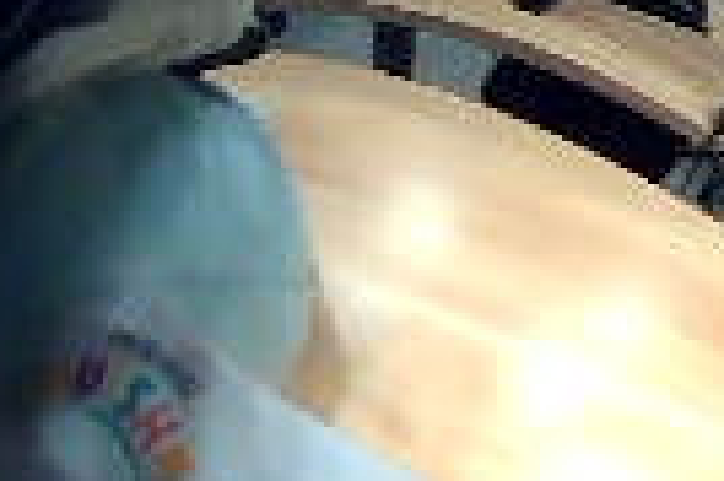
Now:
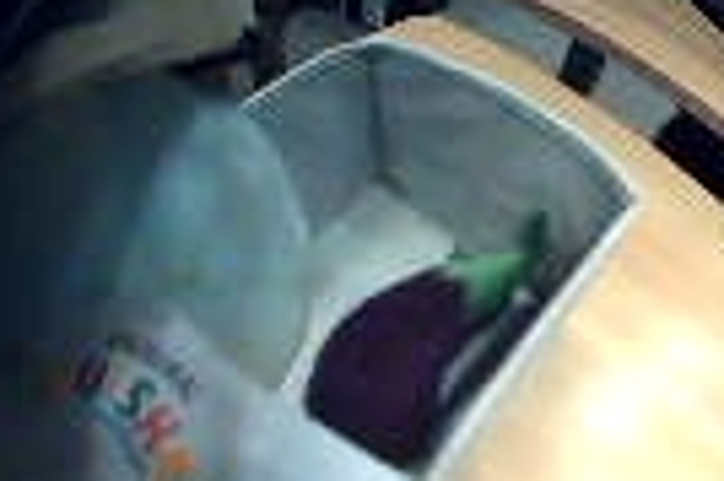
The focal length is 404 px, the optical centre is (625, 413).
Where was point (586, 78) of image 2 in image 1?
[400, 59]
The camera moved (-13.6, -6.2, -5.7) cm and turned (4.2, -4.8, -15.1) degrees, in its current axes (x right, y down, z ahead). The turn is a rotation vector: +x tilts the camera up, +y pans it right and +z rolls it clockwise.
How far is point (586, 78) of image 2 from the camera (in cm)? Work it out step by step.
Same point in image 1: (400, 59)
Lens distortion: too large to triangulate
Estimated depth ≈ 78.8 cm
